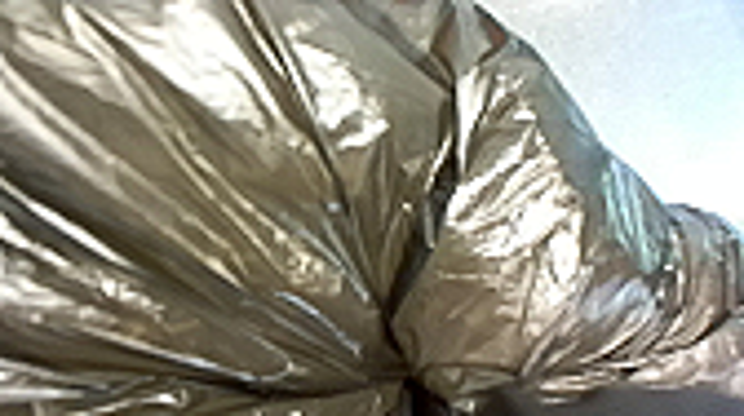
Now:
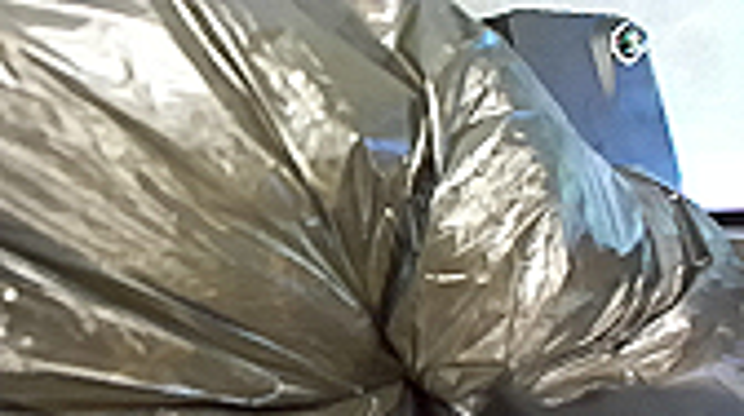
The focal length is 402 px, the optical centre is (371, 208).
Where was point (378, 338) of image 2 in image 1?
moved
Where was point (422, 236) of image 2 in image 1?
moved
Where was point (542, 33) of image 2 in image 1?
hidden
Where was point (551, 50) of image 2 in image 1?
hidden
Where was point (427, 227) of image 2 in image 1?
moved
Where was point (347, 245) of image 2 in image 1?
moved
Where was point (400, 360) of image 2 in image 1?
moved
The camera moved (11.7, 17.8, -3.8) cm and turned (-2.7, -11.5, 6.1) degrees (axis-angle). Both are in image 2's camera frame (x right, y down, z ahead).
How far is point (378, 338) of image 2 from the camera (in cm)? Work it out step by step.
Same point in image 1: it moved, so can't triangulate
Depth ≈ 12.7 cm
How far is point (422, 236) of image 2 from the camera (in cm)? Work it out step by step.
Same point in image 1: it moved, so can't triangulate
Depth ≈ 12.2 cm
